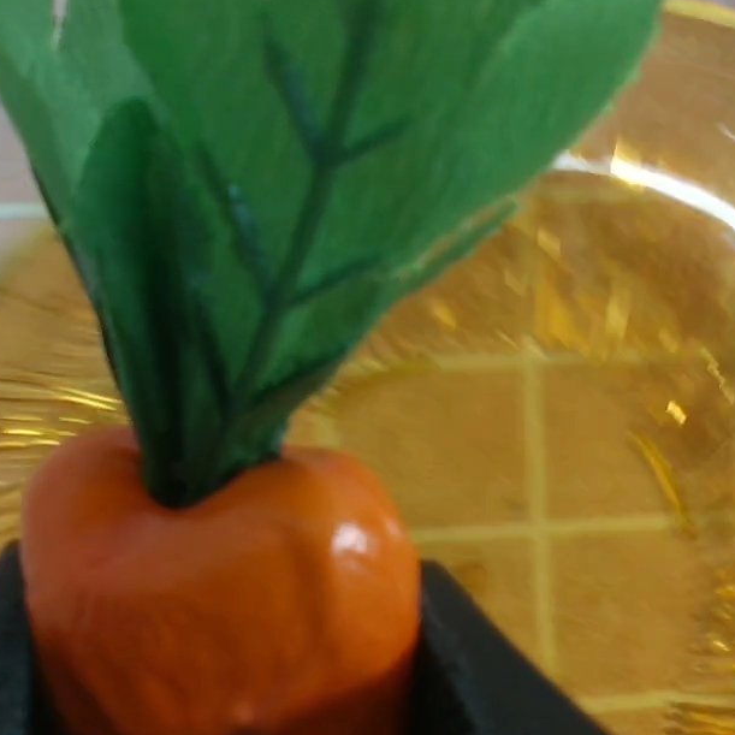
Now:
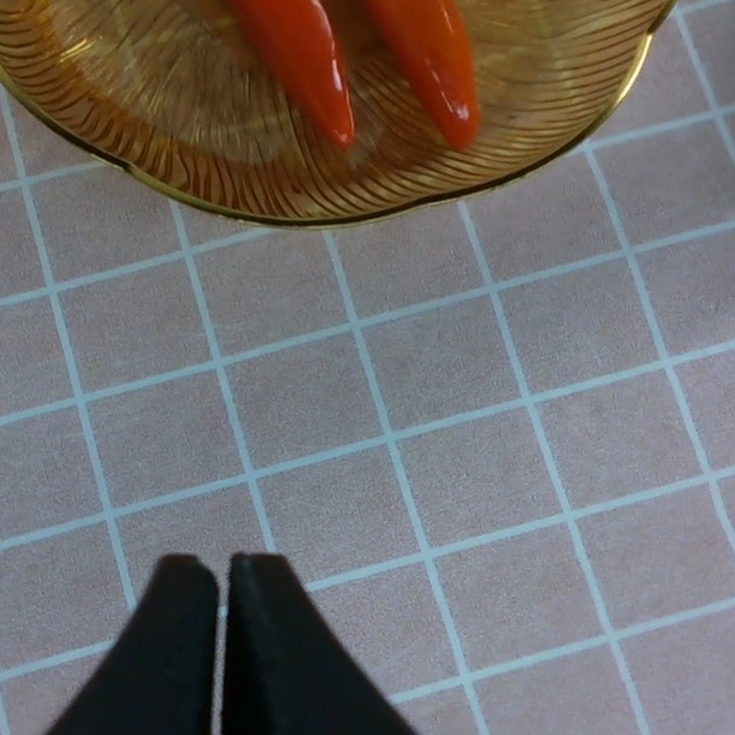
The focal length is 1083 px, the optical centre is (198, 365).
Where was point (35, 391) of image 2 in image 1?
out of view
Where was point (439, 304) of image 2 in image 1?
out of view
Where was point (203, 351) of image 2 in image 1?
out of view
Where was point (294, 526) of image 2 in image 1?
out of view
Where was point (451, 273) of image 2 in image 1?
out of view
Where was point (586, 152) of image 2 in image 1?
out of view
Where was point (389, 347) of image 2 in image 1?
out of view
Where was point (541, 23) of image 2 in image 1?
out of view
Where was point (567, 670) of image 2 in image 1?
out of view
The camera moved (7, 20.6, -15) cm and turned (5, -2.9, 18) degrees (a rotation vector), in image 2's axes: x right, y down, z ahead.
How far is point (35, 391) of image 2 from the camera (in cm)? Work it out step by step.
Match in image 1: out of view, so can't triangulate
Depth ~ 35.8 cm
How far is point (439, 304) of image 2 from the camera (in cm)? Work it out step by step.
Match in image 1: out of view, so can't triangulate
Depth ~ 36.2 cm
